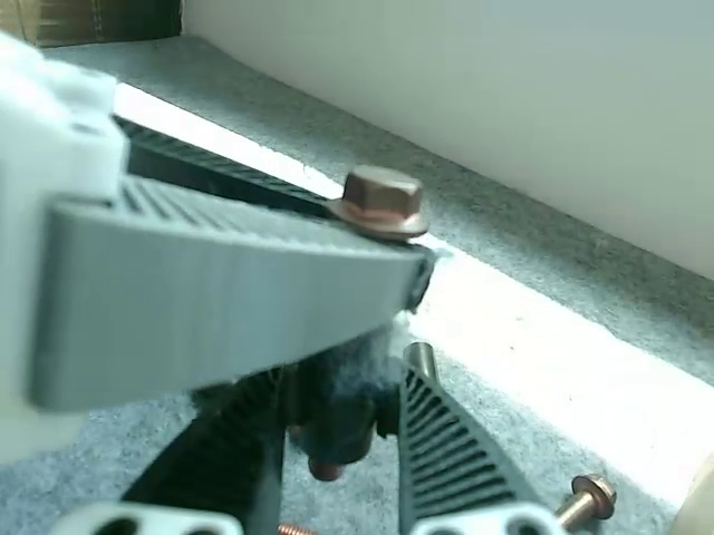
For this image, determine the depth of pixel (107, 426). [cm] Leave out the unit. 22.5
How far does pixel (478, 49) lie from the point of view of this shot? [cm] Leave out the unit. 45.9
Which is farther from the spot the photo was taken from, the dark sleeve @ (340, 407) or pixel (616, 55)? pixel (616, 55)
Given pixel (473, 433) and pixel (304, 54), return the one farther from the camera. pixel (304, 54)
